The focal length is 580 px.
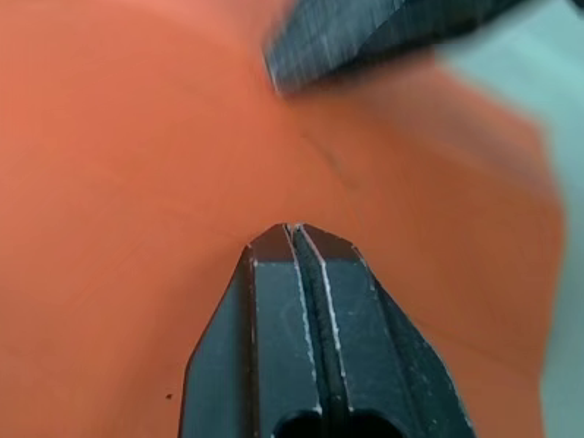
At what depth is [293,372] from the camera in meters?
0.062

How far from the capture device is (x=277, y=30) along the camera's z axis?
125 mm

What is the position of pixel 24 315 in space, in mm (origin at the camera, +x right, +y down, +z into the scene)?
(-39, 14, 83)

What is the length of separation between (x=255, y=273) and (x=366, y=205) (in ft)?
0.154

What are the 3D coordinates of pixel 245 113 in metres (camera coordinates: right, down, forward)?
(-0.010, -0.021, 0.117)

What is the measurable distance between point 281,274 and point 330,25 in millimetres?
61

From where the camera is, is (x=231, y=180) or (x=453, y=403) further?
(x=231, y=180)

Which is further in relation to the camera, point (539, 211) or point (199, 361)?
point (539, 211)

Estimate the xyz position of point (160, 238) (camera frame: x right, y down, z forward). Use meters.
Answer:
(-0.022, 0.003, 0.096)

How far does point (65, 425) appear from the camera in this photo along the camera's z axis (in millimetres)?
78

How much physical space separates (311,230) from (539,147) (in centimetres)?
9.7

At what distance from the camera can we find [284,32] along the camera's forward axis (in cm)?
12.3

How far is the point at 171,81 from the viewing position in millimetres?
115

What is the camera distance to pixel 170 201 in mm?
100

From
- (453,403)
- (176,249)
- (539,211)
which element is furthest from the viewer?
(539,211)

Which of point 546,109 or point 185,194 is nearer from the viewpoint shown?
point 185,194

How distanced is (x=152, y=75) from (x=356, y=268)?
2.51 inches

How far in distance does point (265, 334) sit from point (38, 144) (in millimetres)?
57

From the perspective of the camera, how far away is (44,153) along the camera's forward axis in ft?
0.314

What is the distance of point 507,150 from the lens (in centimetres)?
15.0

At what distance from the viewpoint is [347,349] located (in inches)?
2.52

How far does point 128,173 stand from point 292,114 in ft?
0.129

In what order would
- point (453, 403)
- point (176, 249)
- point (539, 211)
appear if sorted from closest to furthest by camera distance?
point (453, 403)
point (176, 249)
point (539, 211)
